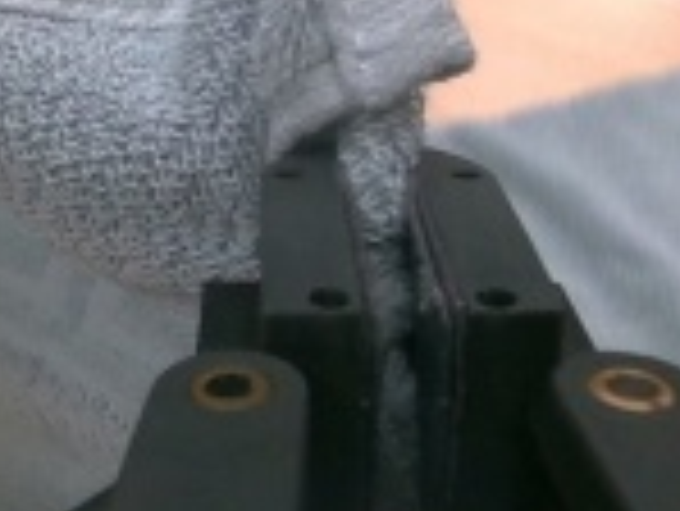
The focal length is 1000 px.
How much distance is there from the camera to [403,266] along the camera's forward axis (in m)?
0.101

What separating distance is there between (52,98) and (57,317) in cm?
3.5

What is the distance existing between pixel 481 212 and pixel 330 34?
0.041 m

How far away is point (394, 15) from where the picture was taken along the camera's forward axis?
0.130 metres

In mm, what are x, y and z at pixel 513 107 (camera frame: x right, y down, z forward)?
(81, -71, 472)

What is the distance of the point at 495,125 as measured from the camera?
45.9 centimetres

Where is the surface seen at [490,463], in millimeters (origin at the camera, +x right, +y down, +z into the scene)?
(12, 16, 82)

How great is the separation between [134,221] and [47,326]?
36mm

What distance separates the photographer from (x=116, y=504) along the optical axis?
0.197 feet

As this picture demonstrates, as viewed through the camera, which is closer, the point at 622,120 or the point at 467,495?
the point at 467,495

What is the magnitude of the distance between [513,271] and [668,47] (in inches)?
17.94

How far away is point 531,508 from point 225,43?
8.1 cm

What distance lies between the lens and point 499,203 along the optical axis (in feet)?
0.319

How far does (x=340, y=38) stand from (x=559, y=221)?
0.985ft

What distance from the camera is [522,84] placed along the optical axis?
484mm

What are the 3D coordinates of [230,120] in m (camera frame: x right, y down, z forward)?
(-0.014, -0.018, 0.128)

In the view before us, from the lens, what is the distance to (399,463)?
91 millimetres

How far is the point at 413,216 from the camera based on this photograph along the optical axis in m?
0.098

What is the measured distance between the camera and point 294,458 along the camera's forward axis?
6.4cm

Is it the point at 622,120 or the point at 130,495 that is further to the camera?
the point at 622,120
